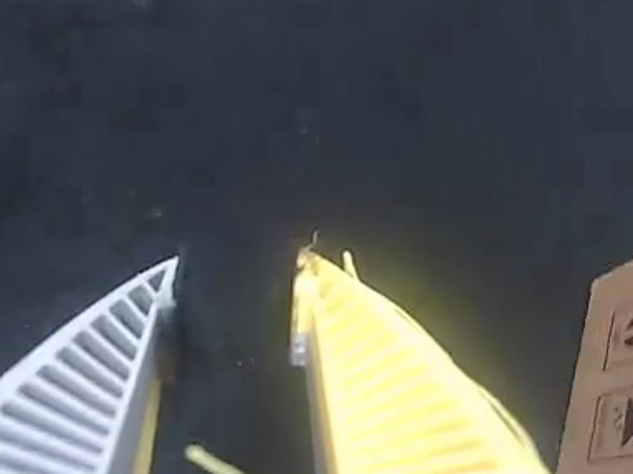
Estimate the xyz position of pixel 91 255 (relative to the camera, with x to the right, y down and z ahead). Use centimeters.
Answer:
(-6.9, 0.6, 23.0)

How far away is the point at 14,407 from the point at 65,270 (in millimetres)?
134

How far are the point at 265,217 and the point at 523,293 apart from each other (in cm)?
9.9

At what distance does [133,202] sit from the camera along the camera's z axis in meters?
0.242

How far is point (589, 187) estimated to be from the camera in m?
0.312

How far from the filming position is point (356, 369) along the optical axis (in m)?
0.113

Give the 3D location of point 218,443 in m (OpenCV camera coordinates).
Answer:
(-0.028, 0.059, 0.221)

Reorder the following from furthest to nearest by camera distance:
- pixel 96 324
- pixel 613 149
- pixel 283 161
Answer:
1. pixel 613 149
2. pixel 283 161
3. pixel 96 324

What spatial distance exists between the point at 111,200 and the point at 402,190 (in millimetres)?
106

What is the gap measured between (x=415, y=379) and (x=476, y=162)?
0.202 meters

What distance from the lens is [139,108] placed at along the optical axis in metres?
0.258

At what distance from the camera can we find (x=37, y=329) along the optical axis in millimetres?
216

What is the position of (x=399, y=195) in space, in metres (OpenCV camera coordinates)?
(0.030, -0.015, 0.279)

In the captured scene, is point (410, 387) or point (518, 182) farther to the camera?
point (518, 182)

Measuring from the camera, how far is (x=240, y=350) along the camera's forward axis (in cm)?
23.4

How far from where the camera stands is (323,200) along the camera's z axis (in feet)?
0.876

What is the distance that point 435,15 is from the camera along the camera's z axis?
0.325 m

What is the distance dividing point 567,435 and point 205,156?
0.500 ft

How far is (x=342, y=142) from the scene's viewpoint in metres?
0.281

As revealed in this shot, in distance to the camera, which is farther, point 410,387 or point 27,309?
point 27,309

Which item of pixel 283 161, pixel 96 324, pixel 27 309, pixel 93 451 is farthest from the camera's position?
pixel 283 161

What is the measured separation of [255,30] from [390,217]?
3.58 inches
